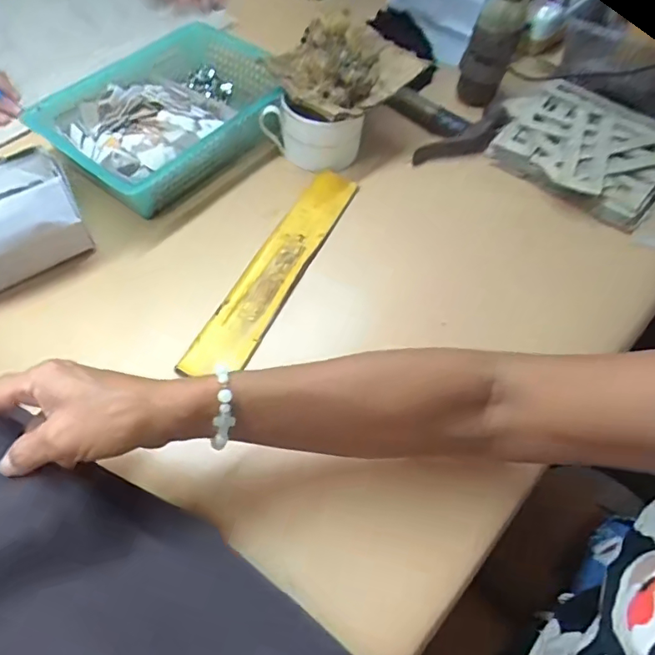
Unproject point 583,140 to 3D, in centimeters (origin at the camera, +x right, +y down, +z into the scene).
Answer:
(26.4, -19.3, 57.1)

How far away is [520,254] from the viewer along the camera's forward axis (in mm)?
626

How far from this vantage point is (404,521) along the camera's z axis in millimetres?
368

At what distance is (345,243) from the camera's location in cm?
61.1

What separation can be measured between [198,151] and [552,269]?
0.425m

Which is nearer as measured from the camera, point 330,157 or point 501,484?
point 501,484

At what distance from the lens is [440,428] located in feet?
1.064

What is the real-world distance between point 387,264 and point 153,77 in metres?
0.334

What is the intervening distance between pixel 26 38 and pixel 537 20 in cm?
63.5

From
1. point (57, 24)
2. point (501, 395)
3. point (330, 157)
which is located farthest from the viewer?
point (57, 24)

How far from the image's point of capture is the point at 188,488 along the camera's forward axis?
13.79 inches

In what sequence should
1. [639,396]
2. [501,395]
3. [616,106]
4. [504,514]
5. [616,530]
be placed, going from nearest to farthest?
[639,396] → [501,395] → [504,514] → [616,530] → [616,106]

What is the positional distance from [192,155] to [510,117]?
13.89 inches

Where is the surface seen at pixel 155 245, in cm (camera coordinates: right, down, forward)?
(-17.1, -8.1, 50.9)

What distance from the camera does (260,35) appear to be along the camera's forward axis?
0.951 m

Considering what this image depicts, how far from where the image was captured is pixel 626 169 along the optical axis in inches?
21.71

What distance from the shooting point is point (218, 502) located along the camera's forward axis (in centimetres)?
35.4

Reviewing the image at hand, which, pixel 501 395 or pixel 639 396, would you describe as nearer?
pixel 639 396

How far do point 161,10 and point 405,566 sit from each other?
752 millimetres

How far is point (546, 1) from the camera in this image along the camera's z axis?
0.631m

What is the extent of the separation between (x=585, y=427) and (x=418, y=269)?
37.3 centimetres

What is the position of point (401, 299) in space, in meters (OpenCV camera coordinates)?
(0.094, -0.035, 0.686)
